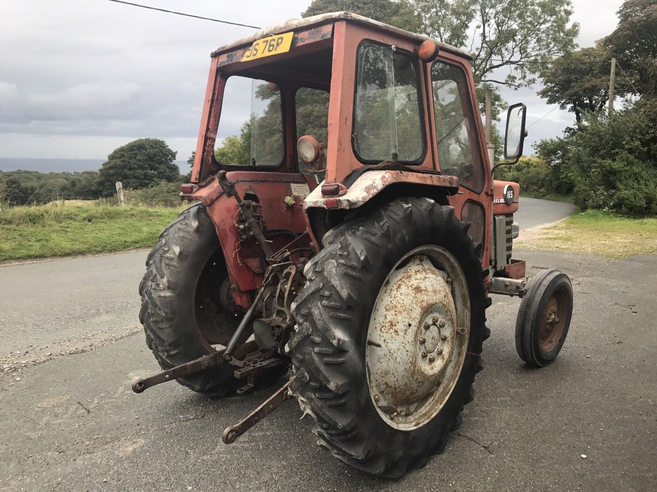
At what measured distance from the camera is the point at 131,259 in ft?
33.7

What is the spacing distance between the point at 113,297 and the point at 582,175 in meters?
20.3

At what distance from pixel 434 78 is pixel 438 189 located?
0.83 m

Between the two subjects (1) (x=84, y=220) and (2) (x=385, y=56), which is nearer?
(2) (x=385, y=56)

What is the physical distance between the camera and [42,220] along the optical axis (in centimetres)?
1209

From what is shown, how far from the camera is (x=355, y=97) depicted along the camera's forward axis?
277cm

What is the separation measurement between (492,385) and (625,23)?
27.5 meters

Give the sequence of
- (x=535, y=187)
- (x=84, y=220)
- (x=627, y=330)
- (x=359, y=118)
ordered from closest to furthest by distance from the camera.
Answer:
(x=359, y=118) → (x=627, y=330) → (x=84, y=220) → (x=535, y=187)

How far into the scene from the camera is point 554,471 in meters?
2.67

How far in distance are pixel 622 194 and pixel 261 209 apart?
57.1ft

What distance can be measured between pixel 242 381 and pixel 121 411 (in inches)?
34.1

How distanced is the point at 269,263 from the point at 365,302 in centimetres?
105

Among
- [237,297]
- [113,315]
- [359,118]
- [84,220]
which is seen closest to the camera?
[359,118]

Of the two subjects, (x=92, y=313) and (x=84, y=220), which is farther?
(x=84, y=220)

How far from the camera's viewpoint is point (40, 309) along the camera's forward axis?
6371 millimetres

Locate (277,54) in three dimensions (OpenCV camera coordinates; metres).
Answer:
(-0.31, -1.16, 2.97)

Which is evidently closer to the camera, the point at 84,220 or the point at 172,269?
the point at 172,269

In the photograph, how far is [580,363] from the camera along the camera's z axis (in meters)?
4.23

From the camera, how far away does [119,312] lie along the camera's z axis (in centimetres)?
625

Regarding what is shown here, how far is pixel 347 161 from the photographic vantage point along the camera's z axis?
107 inches

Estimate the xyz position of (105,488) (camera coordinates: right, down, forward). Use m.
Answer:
(-1.18, 1.28, 2.58)

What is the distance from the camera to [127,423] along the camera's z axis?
3297mm

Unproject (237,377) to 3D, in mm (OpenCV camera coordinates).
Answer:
(-555, 804, 3006)
